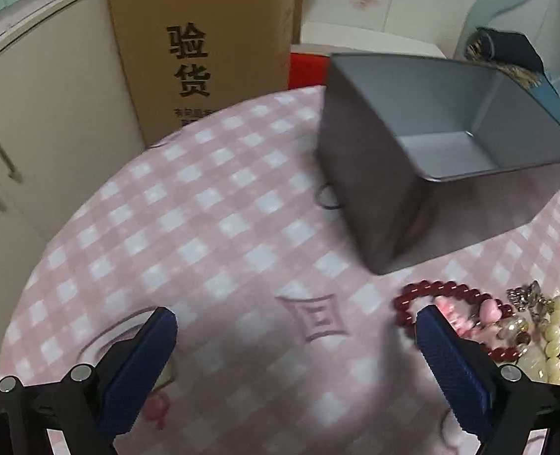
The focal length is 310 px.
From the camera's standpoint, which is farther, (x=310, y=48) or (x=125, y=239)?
(x=310, y=48)

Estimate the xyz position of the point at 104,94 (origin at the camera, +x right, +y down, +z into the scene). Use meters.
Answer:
(-0.486, -0.358, 0.681)

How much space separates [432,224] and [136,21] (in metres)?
0.829

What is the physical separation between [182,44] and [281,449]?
815 mm

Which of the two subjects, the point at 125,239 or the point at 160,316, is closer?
the point at 160,316

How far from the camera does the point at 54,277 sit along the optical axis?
13.8 cm

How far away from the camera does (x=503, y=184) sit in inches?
3.96

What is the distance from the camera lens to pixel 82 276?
139 millimetres

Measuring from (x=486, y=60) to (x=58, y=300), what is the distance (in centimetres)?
145.1

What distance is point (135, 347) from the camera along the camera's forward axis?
8.3 cm

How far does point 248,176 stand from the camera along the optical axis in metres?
0.179

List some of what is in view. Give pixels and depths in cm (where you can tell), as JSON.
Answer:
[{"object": "dark red bead bracelet", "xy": [442, 292]}, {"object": "pink checked bench", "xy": [219, 250], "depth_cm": 15.1}]

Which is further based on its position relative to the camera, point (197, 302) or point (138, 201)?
point (138, 201)

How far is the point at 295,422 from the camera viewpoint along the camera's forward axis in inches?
4.18

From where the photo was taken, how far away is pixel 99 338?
4.79 inches

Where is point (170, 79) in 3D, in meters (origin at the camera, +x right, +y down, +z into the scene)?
(-0.310, -0.407, 0.741)

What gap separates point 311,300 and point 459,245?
0.086 meters

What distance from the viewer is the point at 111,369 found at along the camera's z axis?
0.233 feet
